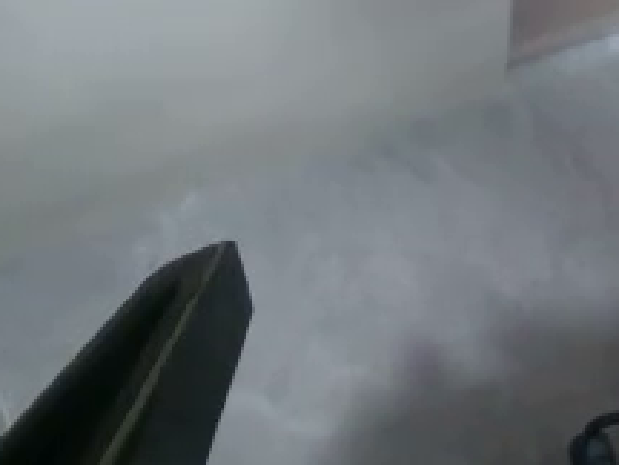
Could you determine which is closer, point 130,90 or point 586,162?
point 130,90

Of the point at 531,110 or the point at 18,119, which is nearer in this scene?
the point at 18,119

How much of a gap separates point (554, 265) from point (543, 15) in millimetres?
203

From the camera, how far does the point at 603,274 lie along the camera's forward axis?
719mm

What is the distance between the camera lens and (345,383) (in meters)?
0.74

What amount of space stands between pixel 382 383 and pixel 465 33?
0.997 ft

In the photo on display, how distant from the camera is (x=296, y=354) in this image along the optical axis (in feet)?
2.45

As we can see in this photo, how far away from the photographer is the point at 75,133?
51.2cm

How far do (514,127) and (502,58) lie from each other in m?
0.16

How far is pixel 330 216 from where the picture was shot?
76.0cm

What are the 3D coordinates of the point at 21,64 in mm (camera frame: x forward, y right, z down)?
(427, -113, -67)

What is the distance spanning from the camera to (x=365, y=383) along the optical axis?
0.73m

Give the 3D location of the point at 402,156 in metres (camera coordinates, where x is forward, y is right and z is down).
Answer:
(0.760, 0.077, -0.060)

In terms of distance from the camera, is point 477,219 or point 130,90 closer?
point 130,90

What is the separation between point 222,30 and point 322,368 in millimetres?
357

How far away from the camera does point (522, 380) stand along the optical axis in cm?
71.6

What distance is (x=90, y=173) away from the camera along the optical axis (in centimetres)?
57.6
